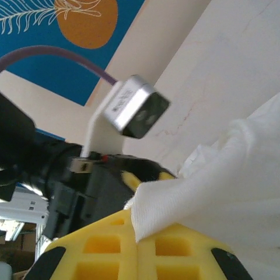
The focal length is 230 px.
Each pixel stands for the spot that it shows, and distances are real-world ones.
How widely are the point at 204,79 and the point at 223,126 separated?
13.6 cm

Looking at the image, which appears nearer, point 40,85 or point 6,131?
point 6,131

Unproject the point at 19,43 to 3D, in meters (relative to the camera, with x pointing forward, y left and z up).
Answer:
(0.545, 0.292, 0.235)

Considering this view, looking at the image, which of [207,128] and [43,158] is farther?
[207,128]

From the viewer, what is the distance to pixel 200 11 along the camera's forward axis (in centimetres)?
63.0

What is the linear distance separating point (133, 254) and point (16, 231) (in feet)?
4.721

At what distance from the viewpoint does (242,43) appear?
0.443 m

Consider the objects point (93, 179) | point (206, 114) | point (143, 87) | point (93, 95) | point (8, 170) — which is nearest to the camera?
point (93, 179)

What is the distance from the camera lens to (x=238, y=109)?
39.6 cm

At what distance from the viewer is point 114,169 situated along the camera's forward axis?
0.471 ft

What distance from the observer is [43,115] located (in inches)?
25.71

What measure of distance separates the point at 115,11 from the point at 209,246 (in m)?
0.631

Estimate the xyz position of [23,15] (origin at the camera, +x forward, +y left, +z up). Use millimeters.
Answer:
(520, 270, 289)

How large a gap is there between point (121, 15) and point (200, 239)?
630mm

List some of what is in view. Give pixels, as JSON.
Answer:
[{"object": "t-shirt", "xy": [252, 192]}]

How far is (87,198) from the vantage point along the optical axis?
0.463ft

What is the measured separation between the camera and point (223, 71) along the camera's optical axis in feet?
1.496

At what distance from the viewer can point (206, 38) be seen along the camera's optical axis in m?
0.537
